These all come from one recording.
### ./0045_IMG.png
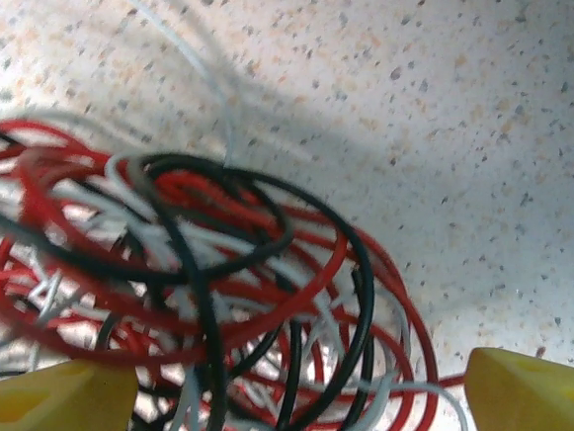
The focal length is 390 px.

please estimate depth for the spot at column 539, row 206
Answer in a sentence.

Along the camera's viewing axis, the spot at column 539, row 206 is 5.1 inches out.

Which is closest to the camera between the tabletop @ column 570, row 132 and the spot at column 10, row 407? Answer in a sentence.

Between the tabletop @ column 570, row 132 and the spot at column 10, row 407, the lens is nearest to the spot at column 10, row 407.

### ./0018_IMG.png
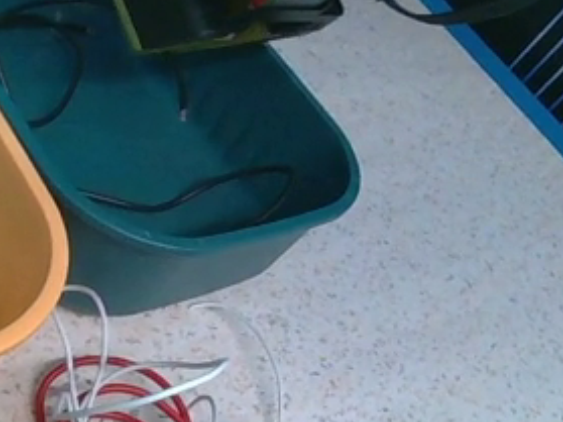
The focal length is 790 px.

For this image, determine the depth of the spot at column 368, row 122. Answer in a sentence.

The distance between the lens and the spot at column 368, row 122 is 21.5 inches.

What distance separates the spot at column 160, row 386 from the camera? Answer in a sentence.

From the lens, the spot at column 160, row 386 is about 12.0 inches away.

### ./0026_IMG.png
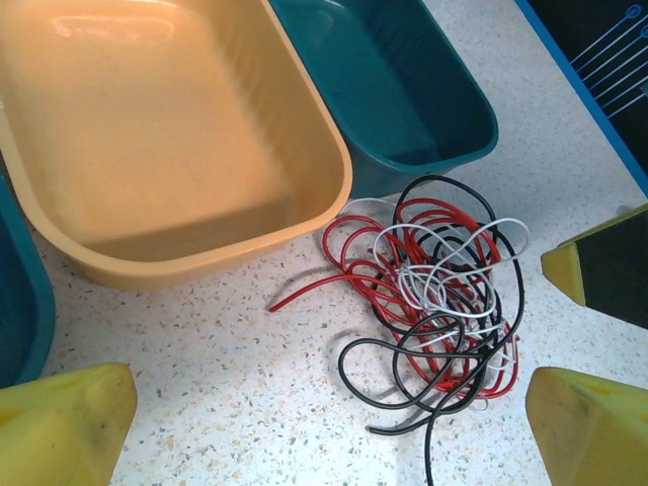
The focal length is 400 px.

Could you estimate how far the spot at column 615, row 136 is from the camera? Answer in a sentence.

By my estimate, the spot at column 615, row 136 is 23.6 inches from the camera.

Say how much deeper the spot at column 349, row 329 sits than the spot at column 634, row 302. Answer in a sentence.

Seen from the camera, the spot at column 349, row 329 lies further off than the spot at column 634, row 302 by about 2.9 inches.

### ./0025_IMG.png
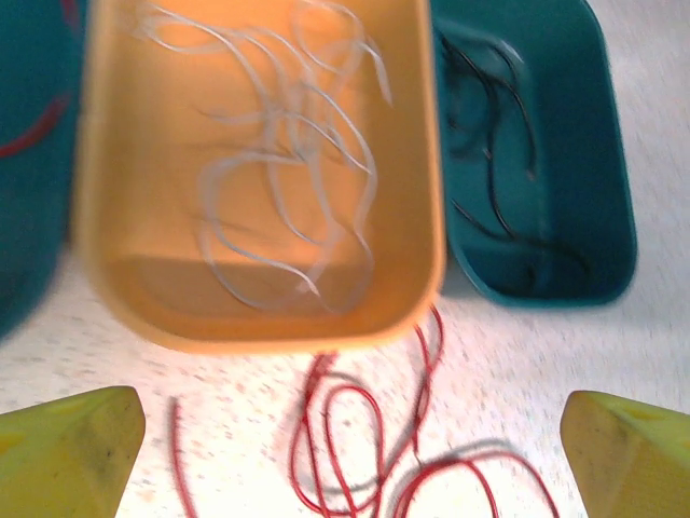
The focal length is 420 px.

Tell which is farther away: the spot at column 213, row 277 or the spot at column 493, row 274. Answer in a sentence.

Comparing the spot at column 493, row 274 and the spot at column 213, row 277, the more distant object is the spot at column 493, row 274.

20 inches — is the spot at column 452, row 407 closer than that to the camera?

Yes

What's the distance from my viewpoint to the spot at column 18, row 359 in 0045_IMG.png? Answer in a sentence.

The estimated depth of the spot at column 18, row 359 in 0045_IMG.png from the camera is 5.3 inches.

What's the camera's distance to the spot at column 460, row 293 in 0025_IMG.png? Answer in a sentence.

From where the picture was taken, the spot at column 460, row 293 in 0025_IMG.png is about 9.9 inches away.

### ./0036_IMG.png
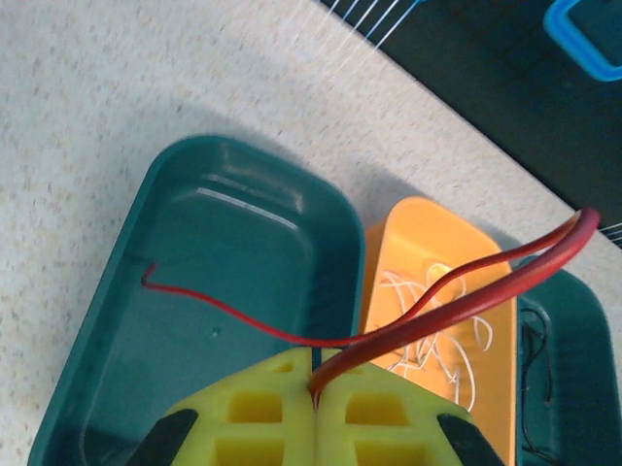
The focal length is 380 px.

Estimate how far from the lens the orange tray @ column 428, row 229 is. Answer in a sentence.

The orange tray @ column 428, row 229 appears at a camera distance of 14.8 inches.

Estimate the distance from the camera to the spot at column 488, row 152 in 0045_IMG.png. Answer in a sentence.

By my estimate, the spot at column 488, row 152 in 0045_IMG.png is 5.0 inches from the camera.

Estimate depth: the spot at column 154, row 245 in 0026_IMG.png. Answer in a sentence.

The range from the camera to the spot at column 154, row 245 in 0026_IMG.png is 8.9 inches.

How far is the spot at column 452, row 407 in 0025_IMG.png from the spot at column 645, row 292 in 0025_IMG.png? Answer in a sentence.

In the real scene, the spot at column 452, row 407 in 0025_IMG.png and the spot at column 645, row 292 in 0025_IMG.png are separated by 9.7 inches, point to point.

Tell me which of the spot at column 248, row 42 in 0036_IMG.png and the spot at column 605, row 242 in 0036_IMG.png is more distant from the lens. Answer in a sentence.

Of the spot at column 248, row 42 in 0036_IMG.png and the spot at column 605, row 242 in 0036_IMG.png, the more distant from the viewpoint is the spot at column 605, row 242 in 0036_IMG.png.

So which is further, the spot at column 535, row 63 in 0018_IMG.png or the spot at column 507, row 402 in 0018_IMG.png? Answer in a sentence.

Comparing the spot at column 507, row 402 in 0018_IMG.png and the spot at column 535, row 63 in 0018_IMG.png, the more distant object is the spot at column 535, row 63 in 0018_IMG.png.

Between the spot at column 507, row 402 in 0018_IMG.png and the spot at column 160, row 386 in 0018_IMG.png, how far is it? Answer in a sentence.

Measured point to point, the spot at column 160, row 386 in 0018_IMG.png and the spot at column 507, row 402 in 0018_IMG.png are 7.9 inches apart.

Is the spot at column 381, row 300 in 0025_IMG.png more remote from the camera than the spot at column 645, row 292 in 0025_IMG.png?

No

